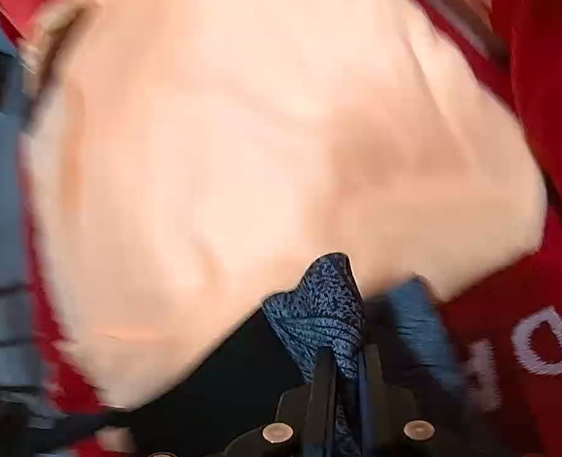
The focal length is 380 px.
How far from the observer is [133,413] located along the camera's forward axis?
0.772 feet

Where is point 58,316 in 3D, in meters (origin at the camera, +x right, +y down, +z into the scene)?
(-0.206, 0.073, 0.300)

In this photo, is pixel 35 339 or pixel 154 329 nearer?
pixel 154 329

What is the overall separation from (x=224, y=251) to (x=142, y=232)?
0.075 m

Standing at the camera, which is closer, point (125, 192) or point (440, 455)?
point (440, 455)

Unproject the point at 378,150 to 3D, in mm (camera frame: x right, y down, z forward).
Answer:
(45, -38, 176)

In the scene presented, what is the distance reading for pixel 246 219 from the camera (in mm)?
211

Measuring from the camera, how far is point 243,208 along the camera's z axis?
21.3 centimetres

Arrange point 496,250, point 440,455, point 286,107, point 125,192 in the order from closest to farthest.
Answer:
point 440,455 < point 496,250 < point 286,107 < point 125,192

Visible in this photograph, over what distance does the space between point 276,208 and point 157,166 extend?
105mm

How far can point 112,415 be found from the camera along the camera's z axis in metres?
0.246

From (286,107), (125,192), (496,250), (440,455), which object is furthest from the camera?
(125,192)

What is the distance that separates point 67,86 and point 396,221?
382mm

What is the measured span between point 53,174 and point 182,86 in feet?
0.629

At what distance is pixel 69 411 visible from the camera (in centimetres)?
27.9

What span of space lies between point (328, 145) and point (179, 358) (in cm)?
15.4

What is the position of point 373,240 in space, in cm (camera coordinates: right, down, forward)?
(4.1, 0.5, 17.0)

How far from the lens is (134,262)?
0.834 ft

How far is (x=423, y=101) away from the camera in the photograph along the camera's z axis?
173mm

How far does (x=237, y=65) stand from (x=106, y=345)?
21.7cm

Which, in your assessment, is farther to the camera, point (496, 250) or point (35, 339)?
point (35, 339)

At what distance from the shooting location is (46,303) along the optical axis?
1.043 ft

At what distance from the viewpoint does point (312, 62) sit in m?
0.201
